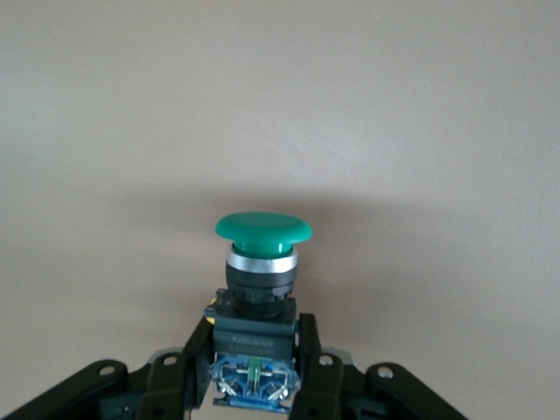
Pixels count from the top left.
How far does point (111, 332) lie from the point of view of this shot?
24.1 cm
please estimate depth for point (64, 216)
23.5 cm
Judge whether point (403, 383) lies more than 7.9 cm away from the camera.
yep
What distance separates point (185, 126) from the camera?
22.1 cm
point (529, 393) or point (288, 341) nearer to camera
point (288, 341)
From where this photo was taken, how far away is point (17, 198)?
23.7 cm
